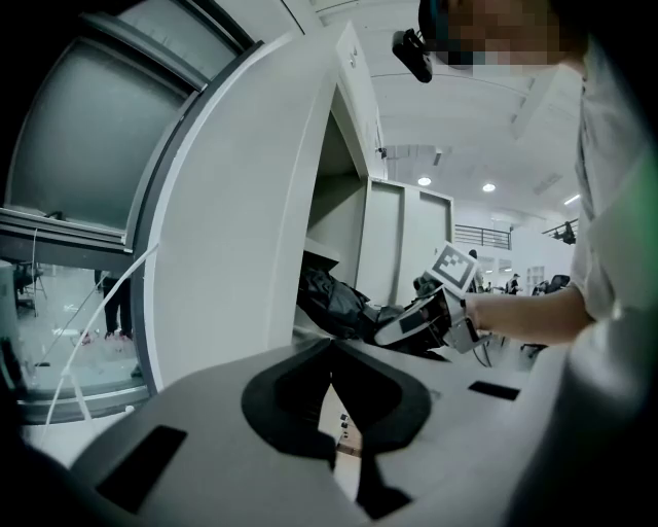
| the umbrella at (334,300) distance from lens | 23.0 centimeters. |
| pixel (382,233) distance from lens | 36.6 centimeters. |
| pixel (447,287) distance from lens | 18.0 centimeters. |
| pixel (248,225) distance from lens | 10.3 centimeters. |
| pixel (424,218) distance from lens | 36.2 centimeters. |
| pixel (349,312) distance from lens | 22.4 centimeters. |
